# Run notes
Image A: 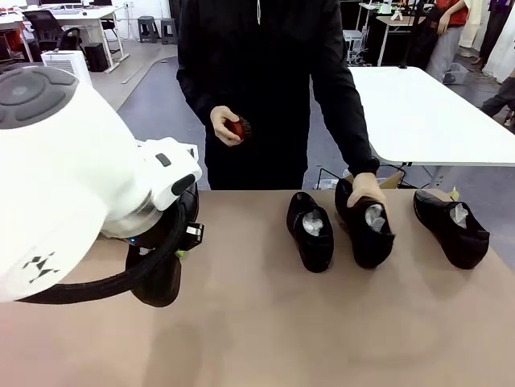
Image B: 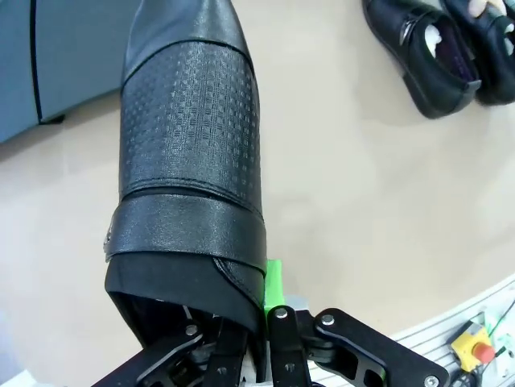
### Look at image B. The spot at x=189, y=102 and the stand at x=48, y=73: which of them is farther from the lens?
the stand at x=48, y=73

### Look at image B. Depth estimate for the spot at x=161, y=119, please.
107 millimeters

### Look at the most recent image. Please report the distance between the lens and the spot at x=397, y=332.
340 millimeters

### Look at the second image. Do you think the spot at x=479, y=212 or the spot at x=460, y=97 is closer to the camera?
the spot at x=460, y=97

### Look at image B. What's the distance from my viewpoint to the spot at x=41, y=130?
354 millimeters

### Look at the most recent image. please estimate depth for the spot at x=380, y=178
351 millimeters

